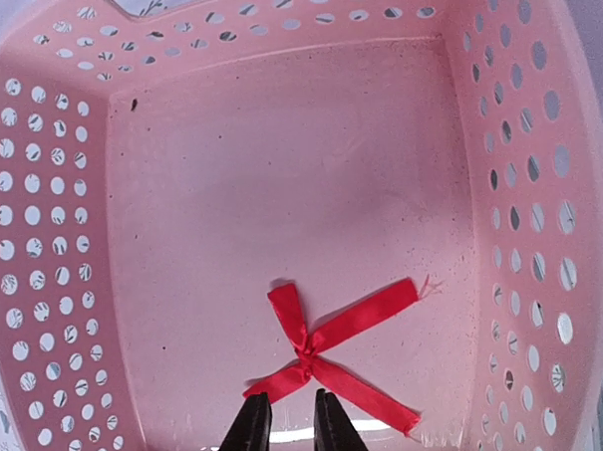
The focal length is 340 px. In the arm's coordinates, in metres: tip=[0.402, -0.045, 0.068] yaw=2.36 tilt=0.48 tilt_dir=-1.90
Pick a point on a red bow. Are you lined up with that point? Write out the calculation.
Red bow: at (398, 297)
Going straight down, the gripper lands at: (317, 344)
Offset right in the picture ≈ 0.035 m
Offset up in the picture ≈ 0.022 m
Picture right, in the arm's axes = (cos(yaw), sin(yaw)) = (cos(2.36), sin(2.36)) = (-0.710, 0.704)
Picture up, in the arm's axes = (-sin(yaw), cos(yaw)) = (-0.704, -0.710)
Move = offset right * picture right + offset up * picture up = 0.035 * (-0.710, 0.704) + 0.022 * (-0.704, -0.710) = (-0.040, 0.009) m
Target = tip + move = (0.402, -0.045) + (-0.040, 0.009) = (0.362, -0.036) m
Distance to move = sqrt((-0.040)^2 + 0.009^2) = 0.041 m
Lined up (within 0.02 m)? 0.041 >= 0.02, so no
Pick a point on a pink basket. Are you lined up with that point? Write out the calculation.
Pink basket: at (207, 150)
Going straight down, the gripper lands at: (317, 344)
Offset right in the picture ≈ -0.051 m
Offset up in the picture ≈ 0.093 m
Picture right, in the arm's axes = (cos(yaw), sin(yaw)) = (cos(2.36), sin(2.36)) = (-0.710, 0.704)
Picture up, in the arm's axes = (-sin(yaw), cos(yaw)) = (-0.704, -0.710)
Move = offset right * picture right + offset up * picture up = -0.051 * (-0.710, 0.704) + 0.093 * (-0.704, -0.710) = (-0.029, -0.102) m
Target = tip + move = (0.402, -0.045) + (-0.029, -0.102) = (0.373, -0.147) m
Distance to move = sqrt((-0.029)^2 + (-0.102)^2) = 0.106 m
Lined up (within 0.02 m)? 0.106 >= 0.02, so no
